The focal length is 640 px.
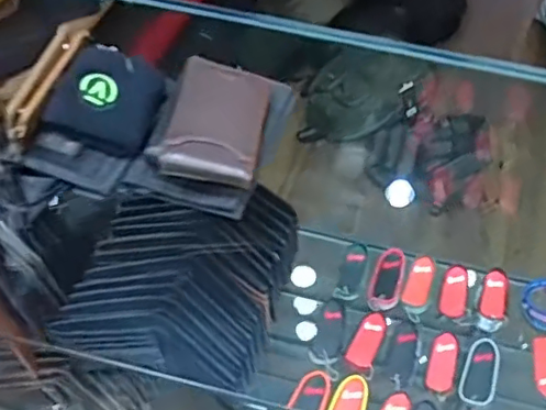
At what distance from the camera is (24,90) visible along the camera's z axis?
1.699 feet

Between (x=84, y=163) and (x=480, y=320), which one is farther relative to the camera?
(x=480, y=320)

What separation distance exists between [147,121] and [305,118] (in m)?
1.795

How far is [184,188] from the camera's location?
51.7 cm

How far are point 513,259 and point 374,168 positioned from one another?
0.547 m

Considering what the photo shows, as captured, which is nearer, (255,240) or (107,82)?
(107,82)

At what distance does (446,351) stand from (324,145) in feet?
5.237

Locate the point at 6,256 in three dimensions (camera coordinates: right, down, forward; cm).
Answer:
(-27.8, 5.8, 71.8)

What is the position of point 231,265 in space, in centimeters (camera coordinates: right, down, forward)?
(-4.4, 7.1, 73.9)

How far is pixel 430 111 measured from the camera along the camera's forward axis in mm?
2127

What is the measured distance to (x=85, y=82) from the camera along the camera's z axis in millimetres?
532

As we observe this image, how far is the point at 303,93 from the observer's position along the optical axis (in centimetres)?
226.3

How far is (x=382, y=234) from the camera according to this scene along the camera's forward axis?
2098mm

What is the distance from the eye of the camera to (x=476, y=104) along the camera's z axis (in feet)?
6.600

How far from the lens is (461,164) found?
6.451 ft

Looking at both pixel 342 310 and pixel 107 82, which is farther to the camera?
pixel 342 310

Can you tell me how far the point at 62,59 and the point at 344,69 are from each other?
5.503ft

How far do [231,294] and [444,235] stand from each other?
1.409m

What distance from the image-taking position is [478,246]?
197.6 centimetres

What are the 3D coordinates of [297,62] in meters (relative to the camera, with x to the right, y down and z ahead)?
(0.096, -0.481, 2.238)

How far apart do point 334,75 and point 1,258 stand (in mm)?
1612
